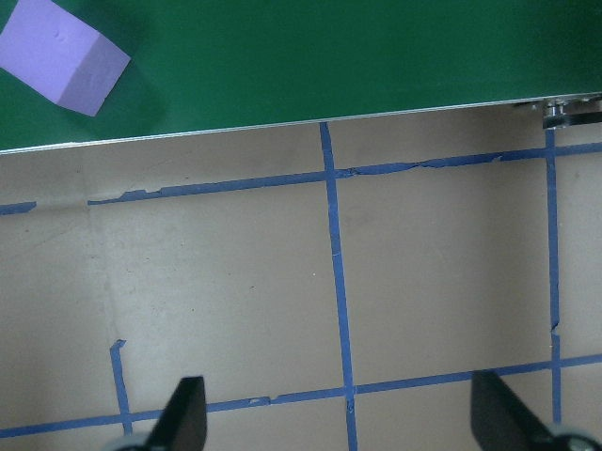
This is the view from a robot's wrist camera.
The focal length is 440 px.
Operator: Compare pixel (311, 97) with pixel (469, 147): which one is closer to the camera?
Robot: Pixel (311, 97) is closer.
Operator: Compare pixel (543, 190) with pixel (393, 98): which one is closer to the camera?
Robot: Pixel (393, 98) is closer.
Operator: How far off is pixel (472, 119) from whoever took this picture?
Robot: The depth is 46.1 centimetres.
Operator: What's the 3D distance pixel (393, 98) to pixel (390, 297)?
Robot: My estimate is 21.6 centimetres.
Operator: Pixel (163, 289) is how far from the camera?
Robot: Approximately 46.5 centimetres.
Operator: I need to know: is pixel (390, 297) over 30 centimetres from the camera?
Robot: Yep.
Operator: Tell me how far it is between pixel (163, 289) and pixel (469, 147).
Robot: Straight line: 36.1 centimetres.
